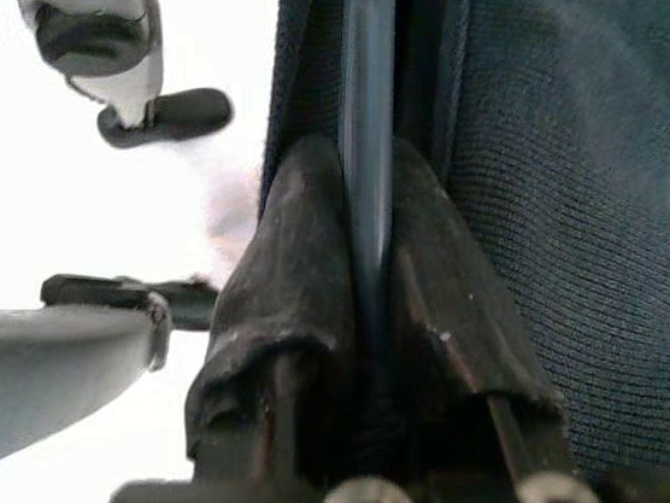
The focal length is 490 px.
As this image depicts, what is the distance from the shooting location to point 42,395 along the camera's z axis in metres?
0.241

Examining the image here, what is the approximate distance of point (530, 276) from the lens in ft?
0.268

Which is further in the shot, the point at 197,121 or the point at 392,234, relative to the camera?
the point at 197,121

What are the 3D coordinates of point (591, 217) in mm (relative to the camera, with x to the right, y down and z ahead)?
(49, -6, 92)

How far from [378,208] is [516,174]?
3.4cm

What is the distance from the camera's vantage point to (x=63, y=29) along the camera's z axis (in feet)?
1.097

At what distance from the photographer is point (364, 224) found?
6.4 cm

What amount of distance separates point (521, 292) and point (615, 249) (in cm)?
2.7

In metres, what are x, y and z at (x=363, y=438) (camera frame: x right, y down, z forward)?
(0.004, 0.025, 0.064)

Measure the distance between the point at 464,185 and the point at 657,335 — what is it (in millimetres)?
48

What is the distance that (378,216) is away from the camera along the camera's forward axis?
64mm

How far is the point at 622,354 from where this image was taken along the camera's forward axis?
0.085 meters

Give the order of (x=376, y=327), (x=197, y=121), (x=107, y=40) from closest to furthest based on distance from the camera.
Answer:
(x=376, y=327) → (x=107, y=40) → (x=197, y=121)

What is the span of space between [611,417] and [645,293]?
28 mm

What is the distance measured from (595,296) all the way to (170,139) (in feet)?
2.154

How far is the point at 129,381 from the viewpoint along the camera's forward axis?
1.099 feet

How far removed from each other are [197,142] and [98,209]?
16.4cm

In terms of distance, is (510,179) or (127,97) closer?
(510,179)

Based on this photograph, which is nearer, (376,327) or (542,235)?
(376,327)

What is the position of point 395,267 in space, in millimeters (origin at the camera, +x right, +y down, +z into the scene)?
(8, 2, 61)

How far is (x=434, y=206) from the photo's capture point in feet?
0.218

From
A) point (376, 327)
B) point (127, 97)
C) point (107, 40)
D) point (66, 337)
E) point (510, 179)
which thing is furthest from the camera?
point (127, 97)

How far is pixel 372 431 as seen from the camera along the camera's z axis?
0.065 m
